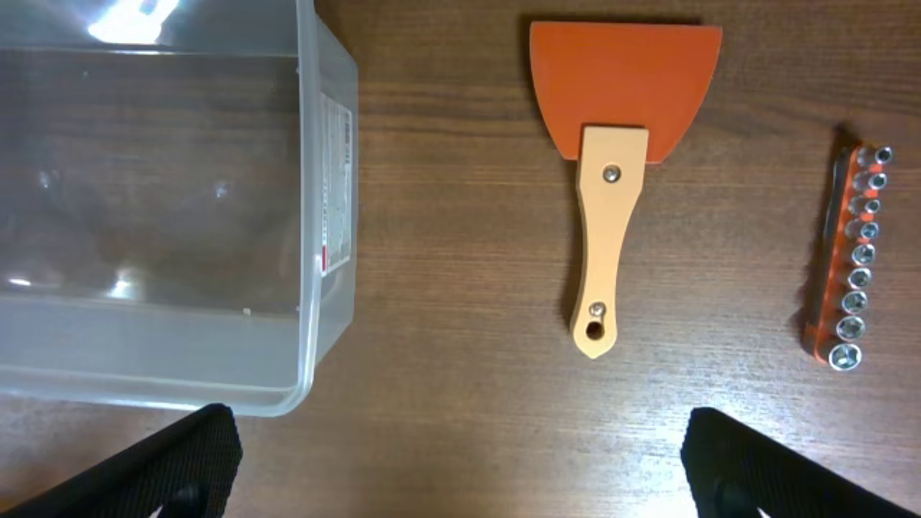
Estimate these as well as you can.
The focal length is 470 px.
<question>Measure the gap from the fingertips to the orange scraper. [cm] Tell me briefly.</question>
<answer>Measured from the fingertips, the orange scraper is 22.0 cm away.</answer>
